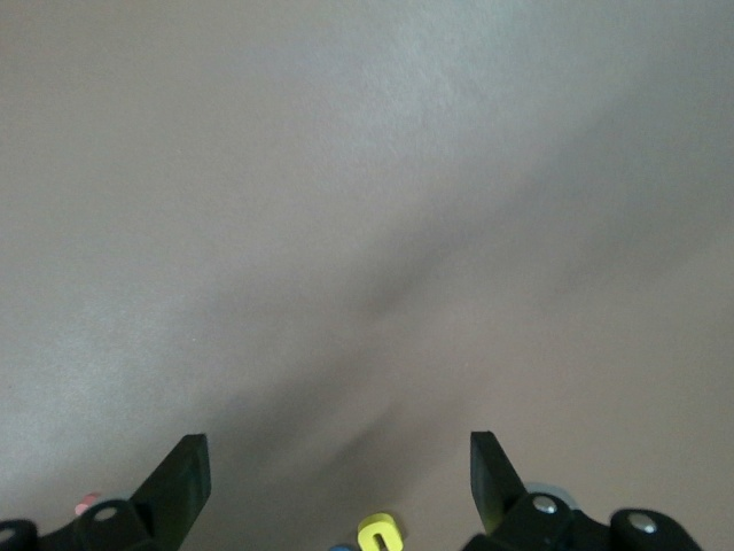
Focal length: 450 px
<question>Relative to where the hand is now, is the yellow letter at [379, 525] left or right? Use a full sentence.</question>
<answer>The yellow letter at [379, 525] lies to the gripper's right.</answer>
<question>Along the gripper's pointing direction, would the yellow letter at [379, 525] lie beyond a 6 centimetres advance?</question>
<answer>Yes.</answer>
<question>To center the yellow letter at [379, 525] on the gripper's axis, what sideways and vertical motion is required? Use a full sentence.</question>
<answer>Aligning the claw with the yellow letter at [379, 525] in the gripper's frame takes 1.7 centimetres right and 9.7 centimetres down.</answer>
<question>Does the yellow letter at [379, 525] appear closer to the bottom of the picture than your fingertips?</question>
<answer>Yes.</answer>
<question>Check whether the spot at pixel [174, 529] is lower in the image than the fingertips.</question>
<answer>Yes.</answer>
